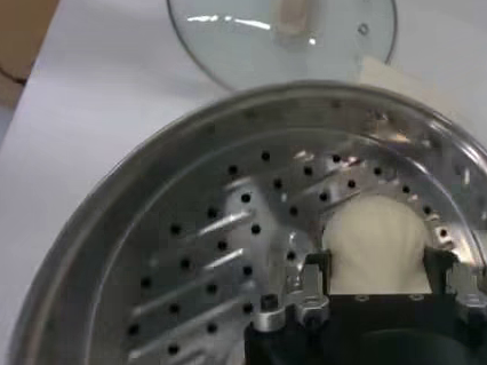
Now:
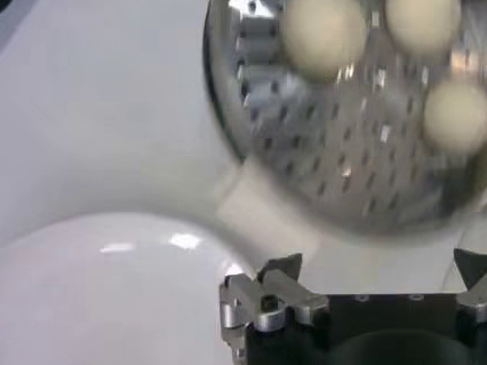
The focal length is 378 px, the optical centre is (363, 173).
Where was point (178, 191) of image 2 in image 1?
out of view
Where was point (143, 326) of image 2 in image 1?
out of view
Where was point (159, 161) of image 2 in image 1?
out of view
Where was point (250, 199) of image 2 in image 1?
out of view
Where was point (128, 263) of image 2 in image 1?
out of view
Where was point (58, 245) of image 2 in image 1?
out of view
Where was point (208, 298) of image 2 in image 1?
out of view
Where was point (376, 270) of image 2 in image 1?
out of view
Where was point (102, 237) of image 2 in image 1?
out of view
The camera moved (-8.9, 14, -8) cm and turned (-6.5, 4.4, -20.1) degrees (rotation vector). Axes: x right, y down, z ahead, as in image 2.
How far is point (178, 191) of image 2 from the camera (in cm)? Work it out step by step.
Match in image 1: out of view, so can't triangulate
Depth by eye ≈ 42.4 cm
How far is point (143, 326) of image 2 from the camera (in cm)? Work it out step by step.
Match in image 1: out of view, so can't triangulate
Depth by eye ≈ 40.9 cm
